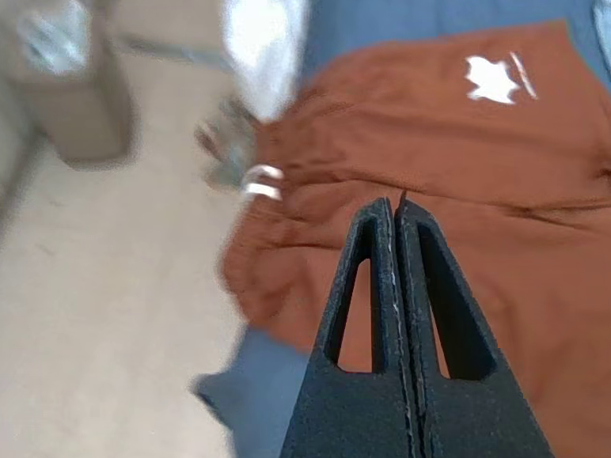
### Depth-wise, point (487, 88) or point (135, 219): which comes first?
point (487, 88)

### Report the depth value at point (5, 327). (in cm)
111.8

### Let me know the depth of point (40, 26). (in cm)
106.4

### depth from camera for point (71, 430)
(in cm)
101.6

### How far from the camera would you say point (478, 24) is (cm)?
68.5

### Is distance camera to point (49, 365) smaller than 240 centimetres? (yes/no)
Yes.

